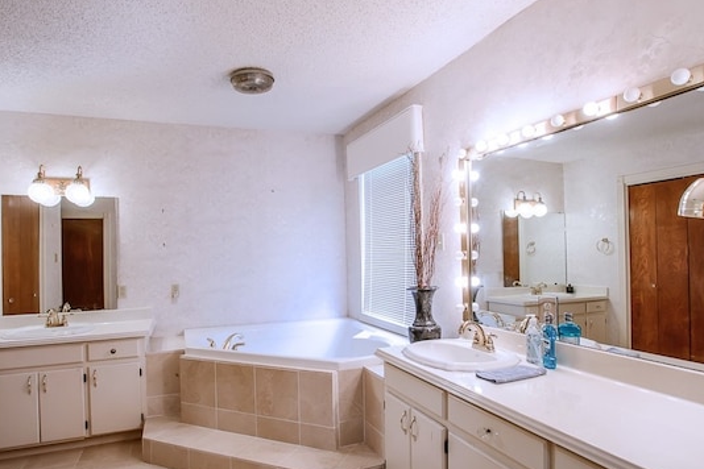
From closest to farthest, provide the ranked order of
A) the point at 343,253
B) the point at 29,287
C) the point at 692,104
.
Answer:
the point at 692,104 < the point at 29,287 < the point at 343,253

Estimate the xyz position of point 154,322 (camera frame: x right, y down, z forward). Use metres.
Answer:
(-1.70, 0.76, 3.47)

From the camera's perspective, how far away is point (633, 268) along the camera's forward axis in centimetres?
153

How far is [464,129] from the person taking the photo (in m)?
2.43

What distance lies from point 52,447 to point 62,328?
82 centimetres

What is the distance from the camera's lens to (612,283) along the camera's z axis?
5.28ft

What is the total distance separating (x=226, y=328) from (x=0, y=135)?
2312 mm

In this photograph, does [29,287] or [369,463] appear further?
[29,287]

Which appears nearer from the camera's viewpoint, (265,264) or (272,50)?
(272,50)

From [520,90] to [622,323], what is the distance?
1180mm

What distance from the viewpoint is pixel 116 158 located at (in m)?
3.45

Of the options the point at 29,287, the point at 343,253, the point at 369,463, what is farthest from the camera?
the point at 343,253

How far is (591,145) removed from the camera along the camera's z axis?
1.71 metres

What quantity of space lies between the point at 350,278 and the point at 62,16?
9.55ft

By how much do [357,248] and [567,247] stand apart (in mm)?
2297

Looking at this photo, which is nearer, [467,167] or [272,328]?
[467,167]

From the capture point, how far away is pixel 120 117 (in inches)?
135

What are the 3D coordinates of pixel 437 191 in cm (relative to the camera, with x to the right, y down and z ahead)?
(55, -27, 268)

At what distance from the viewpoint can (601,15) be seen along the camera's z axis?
5.45ft

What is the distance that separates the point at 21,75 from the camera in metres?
2.60

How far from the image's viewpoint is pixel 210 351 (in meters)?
2.79

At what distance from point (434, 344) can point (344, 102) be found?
200cm

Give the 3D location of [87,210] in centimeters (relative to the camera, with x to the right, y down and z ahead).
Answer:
(-218, -20, 336)
